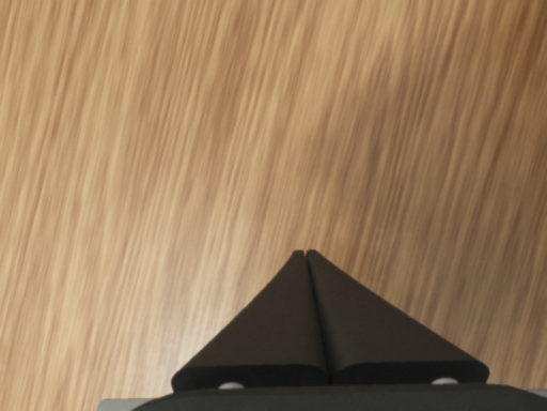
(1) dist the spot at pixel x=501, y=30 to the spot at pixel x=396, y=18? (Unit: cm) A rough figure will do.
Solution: 5
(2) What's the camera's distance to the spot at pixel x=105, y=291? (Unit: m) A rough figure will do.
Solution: 0.16
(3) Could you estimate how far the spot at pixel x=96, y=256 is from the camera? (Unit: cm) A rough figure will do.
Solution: 16
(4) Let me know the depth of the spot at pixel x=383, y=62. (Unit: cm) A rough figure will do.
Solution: 15
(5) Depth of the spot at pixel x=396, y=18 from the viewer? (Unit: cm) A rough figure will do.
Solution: 15
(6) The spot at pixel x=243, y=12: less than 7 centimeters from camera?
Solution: No.
